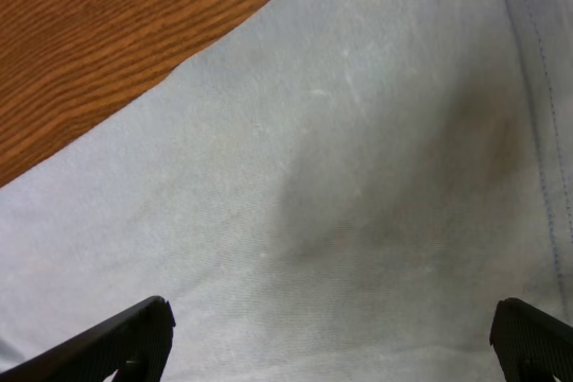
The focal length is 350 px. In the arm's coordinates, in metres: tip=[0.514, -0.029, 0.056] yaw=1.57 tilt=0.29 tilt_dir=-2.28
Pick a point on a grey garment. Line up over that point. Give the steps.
Grey garment: pixel (352, 184)
Where the gripper would land: (362, 238)
Offset right in the image ≈ -0.005 m
Offset up in the image ≈ 0.024 m
Image right, in the arm's axes = (cos(yaw), sin(yaw)) = (cos(1.57), sin(1.57)) = (0.001, 1.000)
Image up, in the arm's axes = (-sin(yaw), cos(yaw)) = (-1.000, 0.001)
Move = offset right × image right + offset up × image up = -0.005 × (0.001, 1.000) + 0.024 × (-1.000, 0.001) = (-0.024, -0.005) m
Goal = tip + move = (0.514, -0.029) + (-0.024, -0.005) = (0.490, -0.034) m
Distance to move = √((-0.024)² + (-0.005)²) = 0.025 m
Lined up before moving (within 0.02 m)? 0.025 ≥ 0.02, so no
